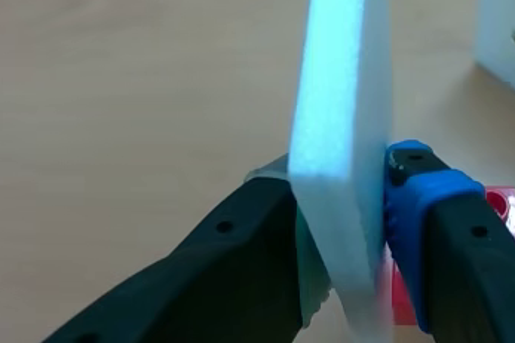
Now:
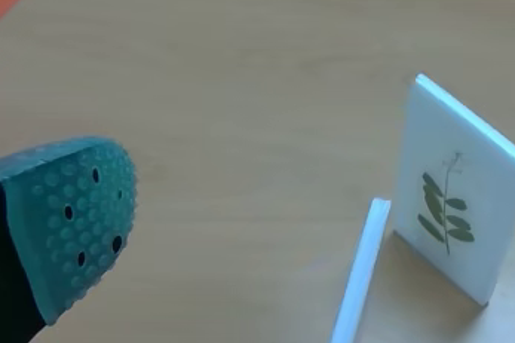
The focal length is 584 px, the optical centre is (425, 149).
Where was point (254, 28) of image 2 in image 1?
out of view
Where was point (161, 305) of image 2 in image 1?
[176, 181]
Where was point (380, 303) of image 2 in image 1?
[468, 161]
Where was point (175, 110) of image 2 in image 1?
out of view
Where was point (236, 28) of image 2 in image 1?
out of view
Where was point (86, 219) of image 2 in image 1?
on the gripper
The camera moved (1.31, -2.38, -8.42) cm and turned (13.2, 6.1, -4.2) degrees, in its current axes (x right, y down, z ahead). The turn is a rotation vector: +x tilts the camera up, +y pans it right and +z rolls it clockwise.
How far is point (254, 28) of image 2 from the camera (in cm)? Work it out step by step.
Same point in image 1: out of view, so can't triangulate
Depth ≈ 42.2 cm
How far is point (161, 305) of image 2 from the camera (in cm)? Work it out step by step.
Same point in image 1: (176, 181)
Lens distortion: small
Corrected for the turn = (176, 181) rotated by (-13.2, -6.1, 4.2) degrees = (80, 303)
Parallax in x = 80 - 161 = -81 px
Pixels from centre = 80 - 425 = -345 px
Depth = (focal length × move right - pixels from centre × move ahead) / parallax = (584 × 1.31 - (-345) × (-8.42)) / (-81) = (765.04 - 2904.9) / (-81) = -2139.86 / (-81) = 26.4 cm
